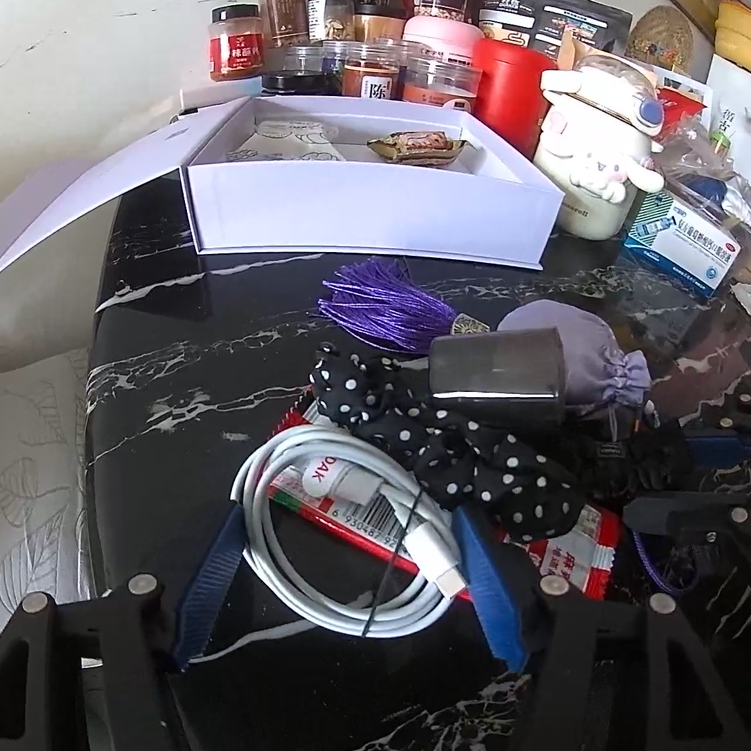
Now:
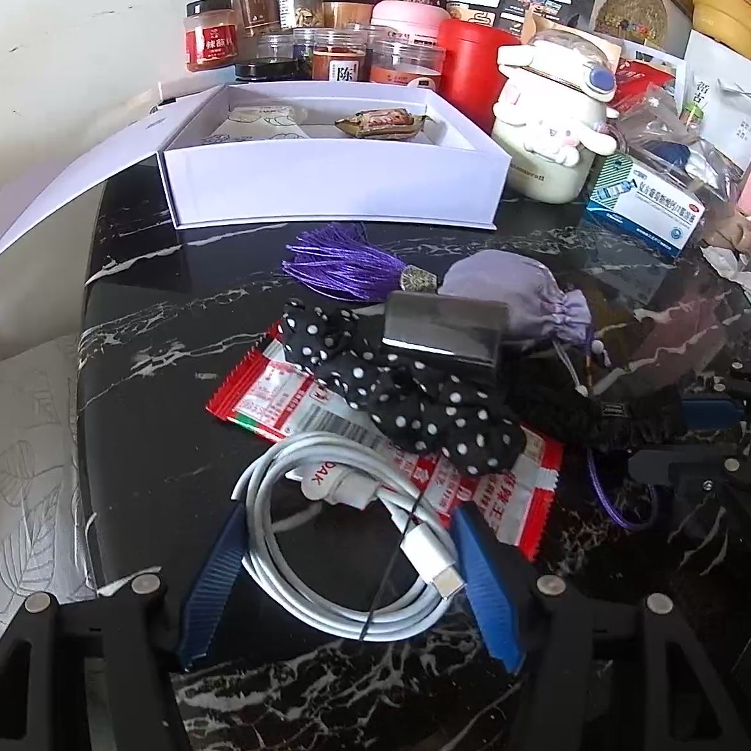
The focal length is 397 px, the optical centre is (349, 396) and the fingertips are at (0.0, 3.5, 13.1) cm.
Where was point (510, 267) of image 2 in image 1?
[571, 324]
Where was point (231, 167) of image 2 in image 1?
[261, 188]
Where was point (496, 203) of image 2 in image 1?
[544, 241]
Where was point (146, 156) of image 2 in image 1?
[167, 171]
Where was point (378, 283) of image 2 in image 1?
[426, 332]
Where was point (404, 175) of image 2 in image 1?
[448, 206]
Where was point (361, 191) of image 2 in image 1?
[402, 222]
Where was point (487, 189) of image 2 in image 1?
[536, 226]
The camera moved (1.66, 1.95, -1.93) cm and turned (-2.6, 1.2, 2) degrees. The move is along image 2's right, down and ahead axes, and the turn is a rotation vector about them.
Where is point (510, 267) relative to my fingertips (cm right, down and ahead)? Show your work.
Same point in image 1: (571, 324)
Lens distortion: too large to triangulate
Estimated depth ≈ 17.1 cm
Right of the camera ≈ 7.7 cm
Down from the camera ≈ -6.2 cm
From the fingertips = (right, down, depth) - fingertips = (7.7, -6.2, 17.1) - (0.0, 3.5, 13.1) = (7.7, -9.7, 4.0) cm
Between the fingers? no
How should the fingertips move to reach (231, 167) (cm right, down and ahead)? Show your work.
Same point in image 1: (261, 188)
Lens distortion: too large to triangulate
Estimated depth ≈ 20.7 cm
Right of the camera ≈ -7.2 cm
Down from the camera ≈ -14.1 cm
From the fingertips = (right, down, depth) - fingertips = (-7.2, -14.1, 20.7) - (0.0, 3.5, 13.1) = (-7.2, -17.6, 7.6) cm
Between the fingers? no
